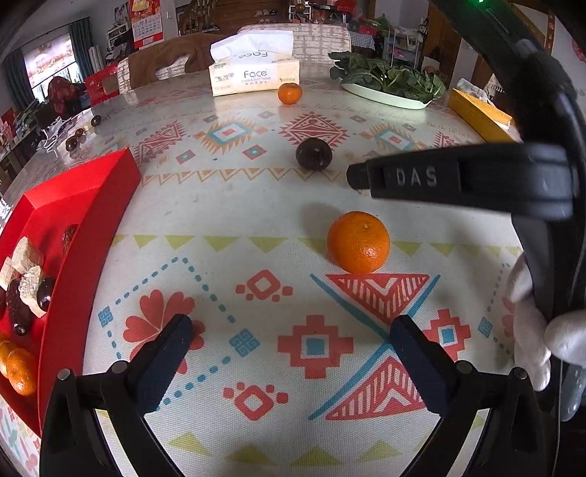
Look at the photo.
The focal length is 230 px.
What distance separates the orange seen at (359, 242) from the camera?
11.2 cm or so.
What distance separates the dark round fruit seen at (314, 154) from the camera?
17.1 cm or so.
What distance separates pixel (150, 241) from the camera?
14.3 cm or so.
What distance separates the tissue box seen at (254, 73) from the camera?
28.7 cm or so.
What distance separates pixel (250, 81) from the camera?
29.6 cm or so.
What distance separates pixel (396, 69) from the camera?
28.0 cm or so.
